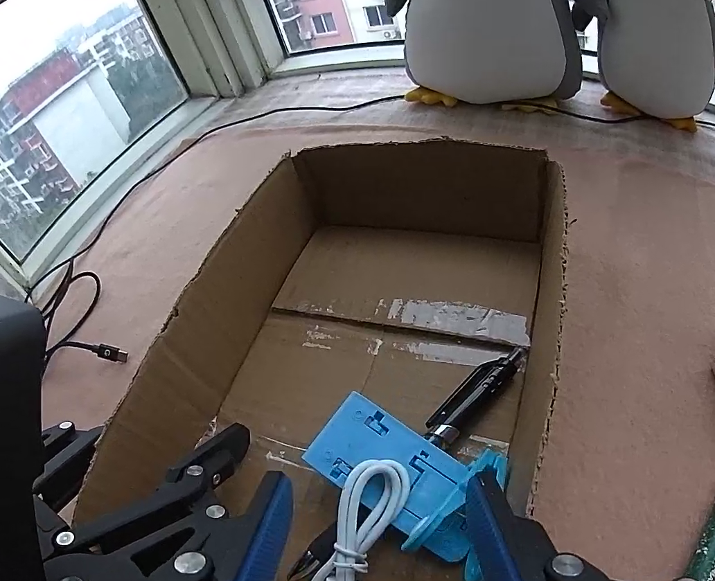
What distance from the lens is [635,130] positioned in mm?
324

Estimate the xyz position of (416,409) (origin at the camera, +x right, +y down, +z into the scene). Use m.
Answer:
(0.028, 0.056, 0.195)

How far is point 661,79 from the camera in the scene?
0.29m

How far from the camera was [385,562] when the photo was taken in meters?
0.15

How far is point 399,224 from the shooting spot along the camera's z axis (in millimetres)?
278

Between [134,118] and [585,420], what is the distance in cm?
63.2

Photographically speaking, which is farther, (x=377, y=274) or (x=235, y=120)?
(x=235, y=120)

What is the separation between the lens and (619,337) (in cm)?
19.5

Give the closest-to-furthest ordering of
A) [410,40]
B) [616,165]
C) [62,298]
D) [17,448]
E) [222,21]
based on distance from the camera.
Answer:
1. [17,448]
2. [616,165]
3. [62,298]
4. [410,40]
5. [222,21]

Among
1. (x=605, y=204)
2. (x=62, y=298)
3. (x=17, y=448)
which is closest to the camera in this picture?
(x=17, y=448)

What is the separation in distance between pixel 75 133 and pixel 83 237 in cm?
15.4

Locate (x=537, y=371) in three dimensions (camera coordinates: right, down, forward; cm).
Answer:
(7.1, 3.0, 15.6)

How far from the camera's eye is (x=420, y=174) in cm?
24.8

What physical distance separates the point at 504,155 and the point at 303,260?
14.2 centimetres

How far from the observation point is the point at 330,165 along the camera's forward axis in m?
0.27

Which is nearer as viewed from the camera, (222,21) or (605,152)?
(605,152)

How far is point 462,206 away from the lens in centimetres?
25.0

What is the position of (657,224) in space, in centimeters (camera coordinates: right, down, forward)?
(20.3, -5.6, 24.1)

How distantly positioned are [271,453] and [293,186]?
0.17m

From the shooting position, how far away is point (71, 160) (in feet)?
1.48

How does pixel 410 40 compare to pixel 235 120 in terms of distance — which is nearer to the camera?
pixel 410 40

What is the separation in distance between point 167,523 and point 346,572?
2.71 inches

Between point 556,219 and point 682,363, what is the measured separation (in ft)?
0.34
